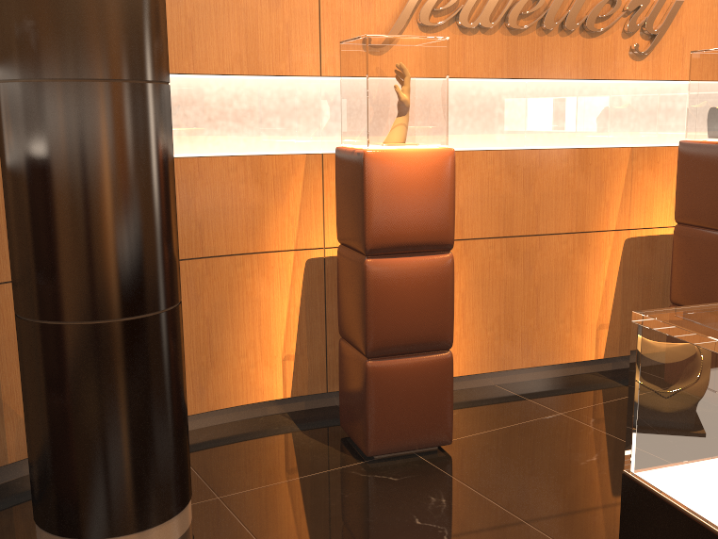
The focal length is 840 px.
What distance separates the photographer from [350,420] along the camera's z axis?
4.18 metres

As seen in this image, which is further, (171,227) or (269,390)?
(269,390)

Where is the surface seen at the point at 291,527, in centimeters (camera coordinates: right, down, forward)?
(-27, 105, 342)

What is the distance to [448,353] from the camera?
160 inches

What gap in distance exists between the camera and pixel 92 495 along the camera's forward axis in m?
3.11

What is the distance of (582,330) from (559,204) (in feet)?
2.73

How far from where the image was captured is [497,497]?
3.64m

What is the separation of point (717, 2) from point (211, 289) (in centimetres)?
356

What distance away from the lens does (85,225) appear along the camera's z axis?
2939 millimetres

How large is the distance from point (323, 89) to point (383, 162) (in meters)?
0.89

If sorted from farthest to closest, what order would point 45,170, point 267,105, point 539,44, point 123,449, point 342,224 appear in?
point 539,44
point 267,105
point 342,224
point 123,449
point 45,170

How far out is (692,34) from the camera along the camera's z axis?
5.12 m

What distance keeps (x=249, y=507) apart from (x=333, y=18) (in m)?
2.50

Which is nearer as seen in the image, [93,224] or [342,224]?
[93,224]

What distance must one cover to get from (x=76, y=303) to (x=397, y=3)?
2480 mm

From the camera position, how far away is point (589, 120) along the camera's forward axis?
16.4ft

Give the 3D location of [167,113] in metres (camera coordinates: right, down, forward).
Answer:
(-0.71, -0.58, 3.13)

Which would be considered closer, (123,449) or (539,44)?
(123,449)

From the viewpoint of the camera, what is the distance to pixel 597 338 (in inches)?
208

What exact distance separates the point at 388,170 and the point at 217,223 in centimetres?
105

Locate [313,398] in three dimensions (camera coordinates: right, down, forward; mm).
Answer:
(-260, 736, 4789)

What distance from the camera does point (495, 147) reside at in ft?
15.8

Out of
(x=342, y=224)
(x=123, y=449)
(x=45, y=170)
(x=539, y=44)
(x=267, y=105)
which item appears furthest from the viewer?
(x=539, y=44)
